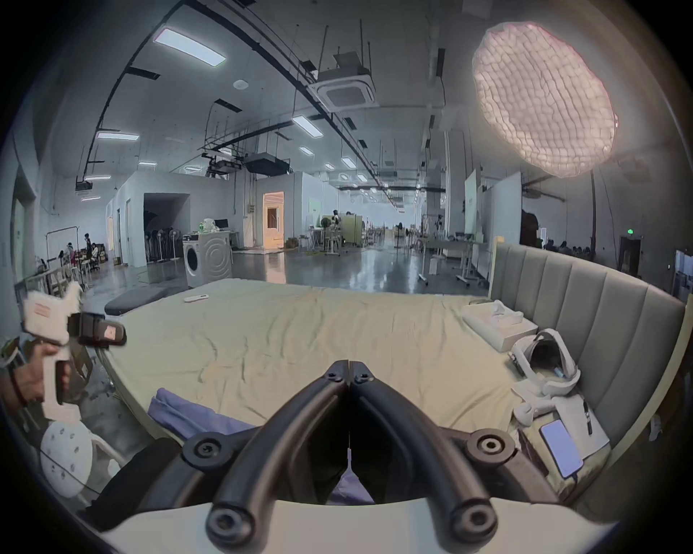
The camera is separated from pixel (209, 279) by 2538 mm.
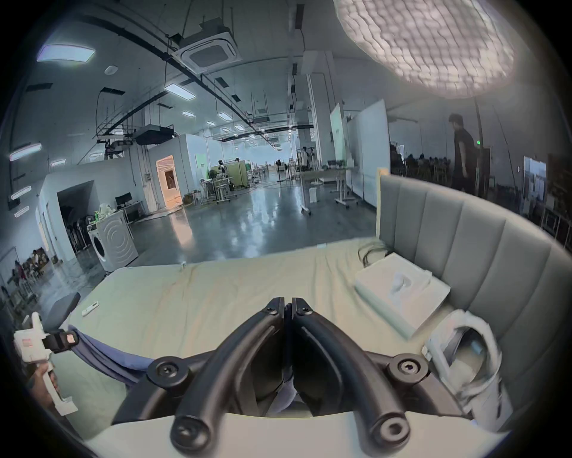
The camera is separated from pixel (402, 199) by 604 mm.
